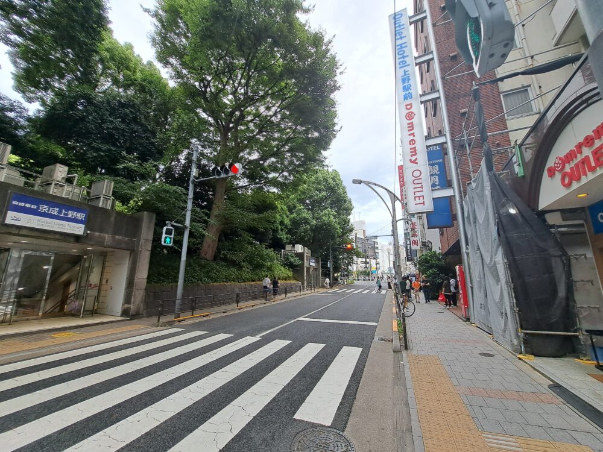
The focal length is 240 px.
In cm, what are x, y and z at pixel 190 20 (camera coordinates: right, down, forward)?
(-533, -986, 1169)

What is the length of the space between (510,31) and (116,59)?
21382mm

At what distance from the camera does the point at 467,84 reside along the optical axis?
1416 cm

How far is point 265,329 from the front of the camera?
347 inches

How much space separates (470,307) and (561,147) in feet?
22.6

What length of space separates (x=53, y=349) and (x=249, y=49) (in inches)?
584

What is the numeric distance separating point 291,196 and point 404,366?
15.1m

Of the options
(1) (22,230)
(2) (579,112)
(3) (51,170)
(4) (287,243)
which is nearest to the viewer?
(2) (579,112)

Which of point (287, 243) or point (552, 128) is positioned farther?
point (287, 243)

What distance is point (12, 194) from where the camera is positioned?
7637 mm

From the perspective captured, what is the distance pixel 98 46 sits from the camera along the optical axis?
12.7 m

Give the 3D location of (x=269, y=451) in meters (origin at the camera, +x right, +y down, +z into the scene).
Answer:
(-0.35, 2.48, 2.68)

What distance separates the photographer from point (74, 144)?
12844 millimetres

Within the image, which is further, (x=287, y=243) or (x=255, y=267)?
(x=287, y=243)

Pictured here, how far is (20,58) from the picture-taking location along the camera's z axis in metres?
11.6

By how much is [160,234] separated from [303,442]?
1405 cm

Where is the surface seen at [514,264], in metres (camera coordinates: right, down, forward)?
(5.18, 0.93, 5.95)

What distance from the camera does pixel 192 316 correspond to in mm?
10961

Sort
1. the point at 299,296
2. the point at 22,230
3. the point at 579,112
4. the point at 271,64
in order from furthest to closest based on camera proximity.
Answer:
1. the point at 299,296
2. the point at 271,64
3. the point at 22,230
4. the point at 579,112

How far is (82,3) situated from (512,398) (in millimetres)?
18094

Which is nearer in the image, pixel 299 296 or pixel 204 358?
pixel 204 358

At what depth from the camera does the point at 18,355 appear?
227 inches

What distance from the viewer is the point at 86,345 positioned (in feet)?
22.1
